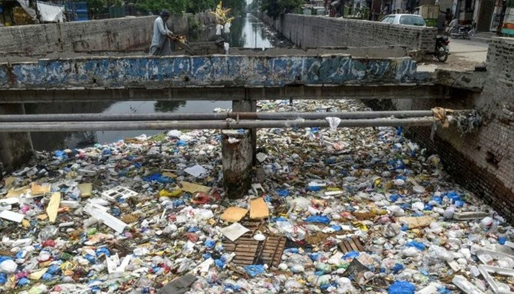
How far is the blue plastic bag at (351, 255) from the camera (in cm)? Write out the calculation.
Endpoints: (343, 255), (359, 254)
True size ≈ 22.4 cm
Apparent size = √((359 - 343)² + (255 - 254)²) = 16 px
Focal length ≈ 380 px
Distance from the camera = focal length × true size / apparent size = 380 × 22.4 / 16 = 532.0 cm
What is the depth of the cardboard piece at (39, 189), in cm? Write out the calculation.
Endpoints: (30, 189), (50, 189)
True size ≈ 37.3 cm
Apparent size = 50 - 30 = 20 px
Distance from the camera = focal length × true size / apparent size = 380 × 37.3 / 20 = 708.7 cm
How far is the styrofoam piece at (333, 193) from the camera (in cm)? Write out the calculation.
Endpoints: (324, 194), (343, 192)
True size ≈ 35.3 cm
Apparent size = √((343 - 324)² + (194 - 192)²) = 19 px
Distance from the camera = focal length × true size / apparent size = 380 × 35.3 / 19 = 706.0 cm
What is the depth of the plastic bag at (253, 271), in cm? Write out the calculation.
Endpoints: (246, 272), (263, 266)
True size ≈ 24.4 cm
Apparent size = √((263 - 246)² + (272 - 266)²) = 18 px
Distance from the camera = focal length × true size / apparent size = 380 × 24.4 / 18 = 515.1 cm
